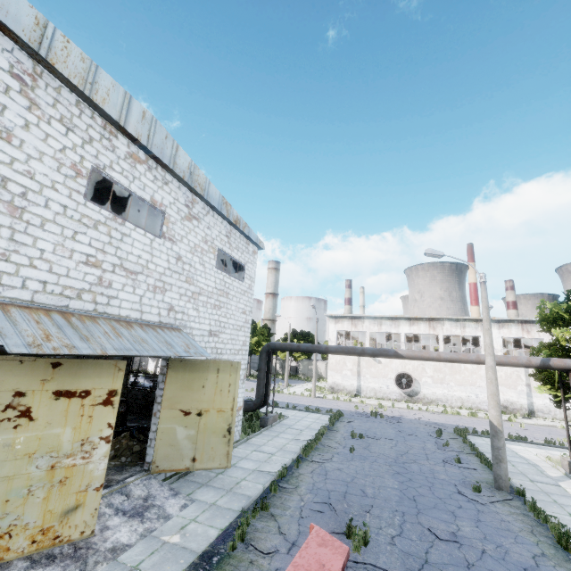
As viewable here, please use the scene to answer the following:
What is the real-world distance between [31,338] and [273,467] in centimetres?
1007

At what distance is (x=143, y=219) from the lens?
597 inches

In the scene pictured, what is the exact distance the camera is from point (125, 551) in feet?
21.7

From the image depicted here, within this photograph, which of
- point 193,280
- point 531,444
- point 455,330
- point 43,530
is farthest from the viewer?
point 455,330

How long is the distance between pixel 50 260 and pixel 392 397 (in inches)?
1372

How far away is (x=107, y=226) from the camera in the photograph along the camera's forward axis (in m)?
8.40

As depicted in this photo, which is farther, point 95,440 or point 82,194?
point 82,194

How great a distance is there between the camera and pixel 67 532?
618 centimetres

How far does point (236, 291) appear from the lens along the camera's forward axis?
15469mm

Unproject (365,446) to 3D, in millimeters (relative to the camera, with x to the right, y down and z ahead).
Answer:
(4409, 8893, 15766)

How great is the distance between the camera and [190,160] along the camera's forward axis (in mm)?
11516

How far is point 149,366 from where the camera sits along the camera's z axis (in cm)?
4728

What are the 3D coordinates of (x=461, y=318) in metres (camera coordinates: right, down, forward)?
(20.06, 3.71, 32.50)

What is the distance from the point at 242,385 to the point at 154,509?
7877 millimetres

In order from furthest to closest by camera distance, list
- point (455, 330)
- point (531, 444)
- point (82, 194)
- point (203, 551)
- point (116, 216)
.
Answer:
point (455, 330) > point (531, 444) > point (116, 216) > point (82, 194) > point (203, 551)

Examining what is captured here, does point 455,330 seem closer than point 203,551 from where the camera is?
No

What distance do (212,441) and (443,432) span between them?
1765 centimetres

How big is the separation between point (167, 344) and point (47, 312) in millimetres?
3222

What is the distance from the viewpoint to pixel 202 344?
1255 cm

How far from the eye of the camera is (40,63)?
679cm

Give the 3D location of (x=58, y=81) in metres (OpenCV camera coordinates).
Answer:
(-5.73, -5.14, 7.20)

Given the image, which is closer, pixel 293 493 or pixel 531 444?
pixel 293 493

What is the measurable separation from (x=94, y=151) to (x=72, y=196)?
1.57 meters
